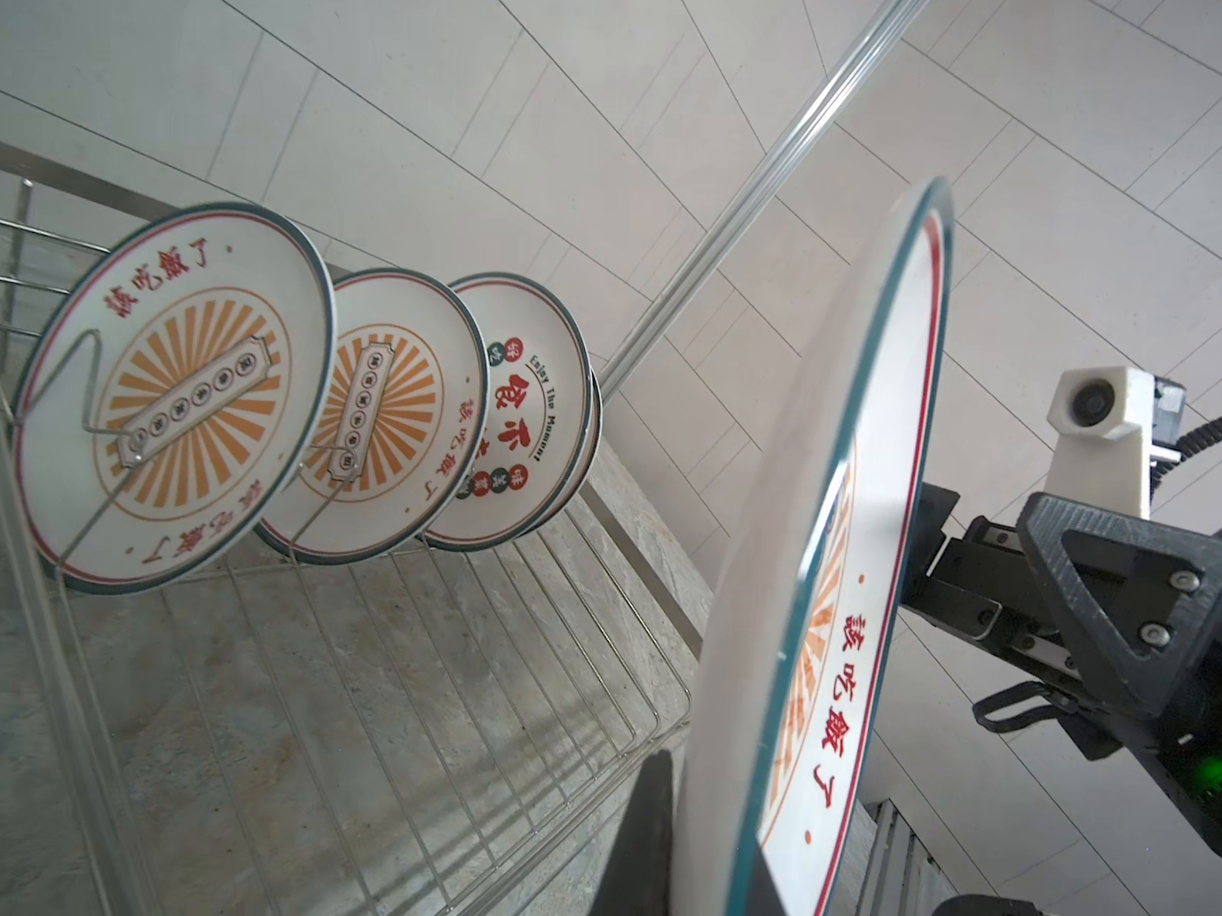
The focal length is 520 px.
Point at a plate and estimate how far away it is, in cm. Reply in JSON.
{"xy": [397, 436], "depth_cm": 32.6}
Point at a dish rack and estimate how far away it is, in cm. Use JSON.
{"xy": [279, 734], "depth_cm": 26.7}
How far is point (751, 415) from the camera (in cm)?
81.1
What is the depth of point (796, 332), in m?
0.781
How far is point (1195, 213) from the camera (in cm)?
57.3
